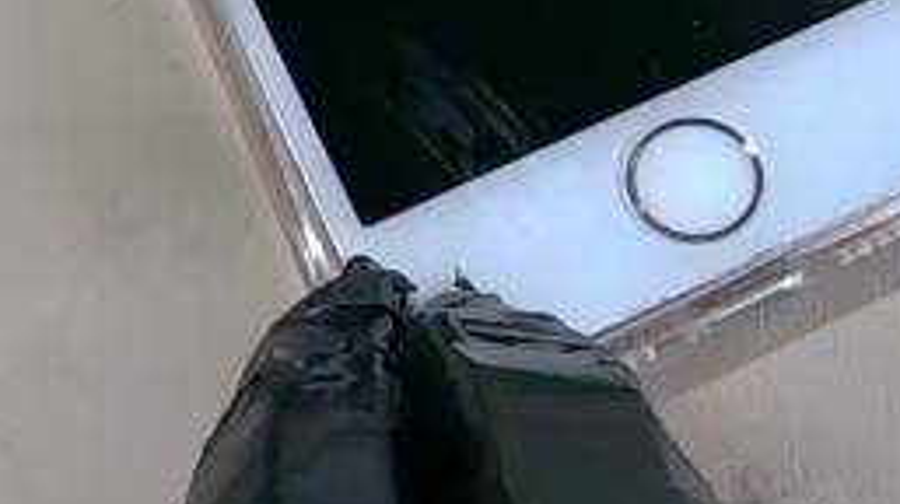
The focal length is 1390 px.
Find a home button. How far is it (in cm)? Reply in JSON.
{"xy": [698, 173], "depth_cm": 10.7}
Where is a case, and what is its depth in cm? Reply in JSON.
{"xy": [821, 278], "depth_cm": 10.5}
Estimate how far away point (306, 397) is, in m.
0.078
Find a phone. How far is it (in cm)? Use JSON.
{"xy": [590, 15], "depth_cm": 11.3}
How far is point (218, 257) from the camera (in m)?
0.115
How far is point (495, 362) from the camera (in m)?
0.082
